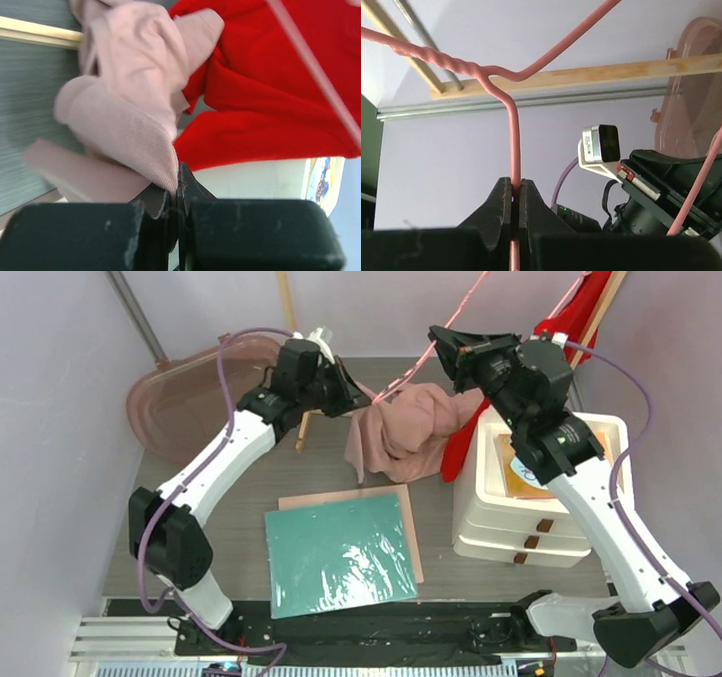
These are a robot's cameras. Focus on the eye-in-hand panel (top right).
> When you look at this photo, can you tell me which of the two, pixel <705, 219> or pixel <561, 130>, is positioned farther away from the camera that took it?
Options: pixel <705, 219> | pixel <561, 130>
pixel <561, 130>
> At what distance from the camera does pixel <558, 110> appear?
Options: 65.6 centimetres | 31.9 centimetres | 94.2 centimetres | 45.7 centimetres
94.2 centimetres
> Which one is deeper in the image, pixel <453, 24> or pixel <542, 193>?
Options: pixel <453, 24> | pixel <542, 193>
pixel <542, 193>
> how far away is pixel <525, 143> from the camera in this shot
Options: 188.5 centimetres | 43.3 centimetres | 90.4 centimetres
90.4 centimetres
